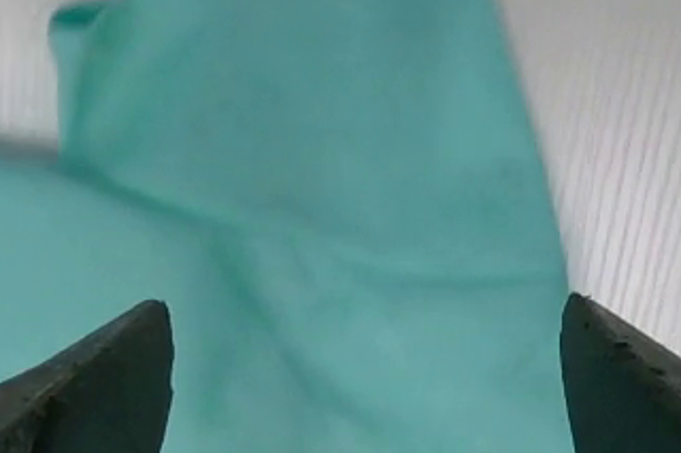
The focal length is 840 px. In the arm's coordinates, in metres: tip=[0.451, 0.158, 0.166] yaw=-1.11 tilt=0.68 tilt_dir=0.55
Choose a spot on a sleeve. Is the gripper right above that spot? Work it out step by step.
Sleeve: at (324, 113)
Spot straight below the gripper: (404, 180)
Gap right in the image ≈ -0.028 m
Gap up in the image ≈ 0.023 m
Image right, in the arm's axes = (cos(yaw), sin(yaw)) = (cos(-1.11), sin(-1.11)) = (0.445, -0.896)
Image up, in the arm's axes = (-sin(yaw), cos(yaw)) = (0.896, 0.445)
Move = gap right × image right + gap up × image up = -0.028 × (0.445, -0.896) + 0.023 × (0.896, 0.445) = (0.008, 0.035) m
New position = tip + move = (0.451, 0.158) + (0.008, 0.035) = (0.459, 0.193) m
Length of the move = √(0.008² + 0.035²) = 0.036 m
Lined up (within 0.02 m)? 0.036 ≥ 0.02, so no
